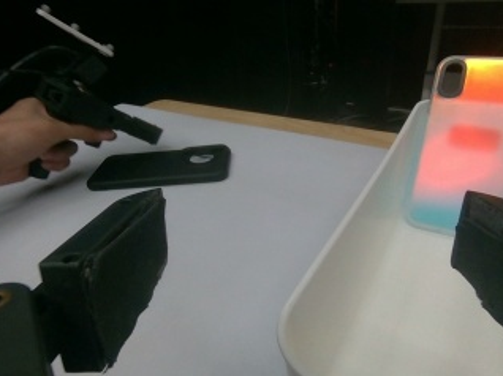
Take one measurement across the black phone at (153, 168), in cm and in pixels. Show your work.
Real size ~ 16.3 cm
Opposite edges: (92, 174), (228, 162)
Size in pixels = sqrt((228 - 92)**2 + (174 - 162)**2) = 137 px
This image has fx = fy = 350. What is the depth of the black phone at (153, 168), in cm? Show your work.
Depth = focal length * real size / size in pixels = 350 * 16.3 / 137 = 41.6 cm
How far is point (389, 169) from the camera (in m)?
0.229
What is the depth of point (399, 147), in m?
0.246
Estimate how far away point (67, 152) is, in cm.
38.0
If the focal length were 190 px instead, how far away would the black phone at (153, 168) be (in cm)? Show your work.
Depth = focal length * real size / size in pixels = 190 * 16.3 / 137 = 22.6 cm
